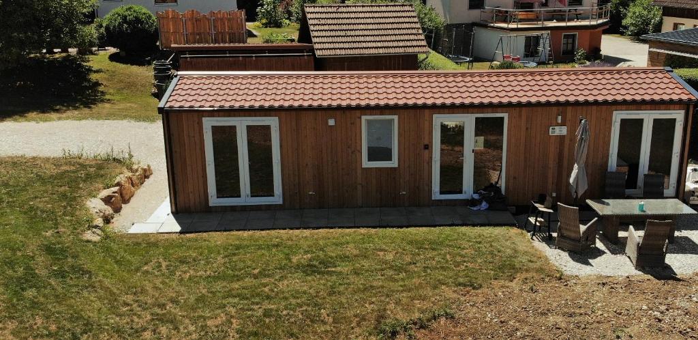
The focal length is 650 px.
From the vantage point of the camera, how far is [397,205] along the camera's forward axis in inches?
552

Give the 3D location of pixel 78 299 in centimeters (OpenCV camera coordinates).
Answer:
(-408, 195, 978)

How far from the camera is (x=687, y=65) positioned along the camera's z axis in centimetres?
2600

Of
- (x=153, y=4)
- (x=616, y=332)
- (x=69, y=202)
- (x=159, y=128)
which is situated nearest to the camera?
(x=616, y=332)

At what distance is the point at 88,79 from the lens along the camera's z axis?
88.8 feet

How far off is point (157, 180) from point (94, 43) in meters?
14.4

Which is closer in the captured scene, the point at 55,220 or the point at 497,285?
the point at 497,285

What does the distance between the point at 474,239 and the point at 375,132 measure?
3.15 metres

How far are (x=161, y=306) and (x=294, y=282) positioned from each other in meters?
2.08

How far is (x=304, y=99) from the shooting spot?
1355 centimetres

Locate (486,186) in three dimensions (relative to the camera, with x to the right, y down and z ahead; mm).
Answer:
(2941, 358, 13883)

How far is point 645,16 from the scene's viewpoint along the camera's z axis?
44062 mm

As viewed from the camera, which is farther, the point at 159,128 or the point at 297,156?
the point at 159,128

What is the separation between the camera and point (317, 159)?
1369 centimetres

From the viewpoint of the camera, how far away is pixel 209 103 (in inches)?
524

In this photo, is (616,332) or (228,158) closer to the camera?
(616,332)

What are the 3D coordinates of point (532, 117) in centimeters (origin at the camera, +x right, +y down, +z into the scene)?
(382, -110, 1347)

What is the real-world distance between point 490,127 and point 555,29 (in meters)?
24.5

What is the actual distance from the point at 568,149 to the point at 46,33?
2026 centimetres

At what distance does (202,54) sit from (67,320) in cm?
1169

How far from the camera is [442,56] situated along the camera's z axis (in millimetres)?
35875

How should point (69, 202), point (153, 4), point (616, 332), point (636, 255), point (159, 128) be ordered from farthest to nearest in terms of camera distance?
1. point (153, 4)
2. point (159, 128)
3. point (69, 202)
4. point (636, 255)
5. point (616, 332)

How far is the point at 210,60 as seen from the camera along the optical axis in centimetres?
1905
